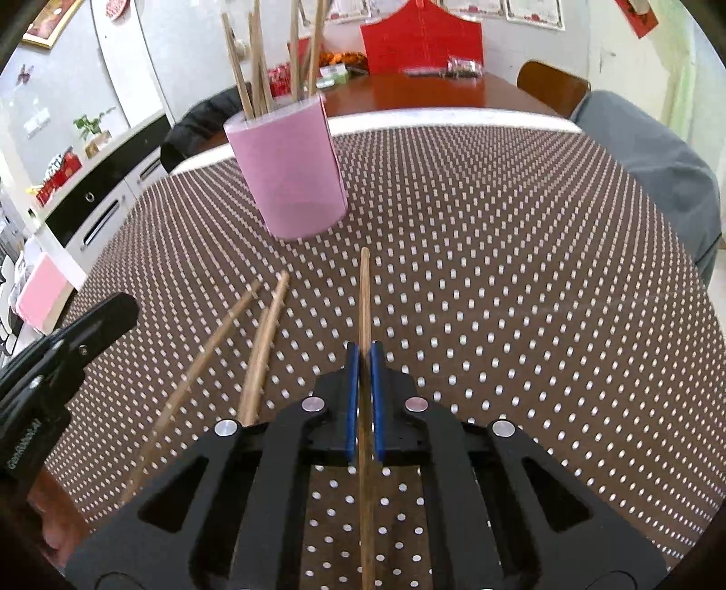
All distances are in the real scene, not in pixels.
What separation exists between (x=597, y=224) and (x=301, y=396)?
0.279 m

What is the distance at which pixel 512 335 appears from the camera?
149mm

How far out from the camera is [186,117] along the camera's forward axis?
0.638m

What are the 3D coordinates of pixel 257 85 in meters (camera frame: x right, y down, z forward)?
(-0.095, -0.172, 0.193)

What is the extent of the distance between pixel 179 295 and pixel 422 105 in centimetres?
49.8

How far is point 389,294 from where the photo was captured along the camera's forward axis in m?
0.183

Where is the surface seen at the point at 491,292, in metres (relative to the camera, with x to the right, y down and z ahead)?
(0.083, 0.008, 0.170)

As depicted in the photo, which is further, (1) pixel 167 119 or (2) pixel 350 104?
(1) pixel 167 119

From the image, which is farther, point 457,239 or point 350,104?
point 350,104

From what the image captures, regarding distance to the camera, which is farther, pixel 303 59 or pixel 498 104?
pixel 498 104

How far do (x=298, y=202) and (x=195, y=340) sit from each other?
13.7cm

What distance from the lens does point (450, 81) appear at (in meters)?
0.610

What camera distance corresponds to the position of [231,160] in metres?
0.412

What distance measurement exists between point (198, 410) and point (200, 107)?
91.3 cm

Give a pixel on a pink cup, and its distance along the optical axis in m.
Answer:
(295,182), 0.199 m

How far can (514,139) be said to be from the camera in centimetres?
30.9

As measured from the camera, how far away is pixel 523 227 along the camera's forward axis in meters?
0.203

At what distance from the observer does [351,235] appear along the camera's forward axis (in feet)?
0.745
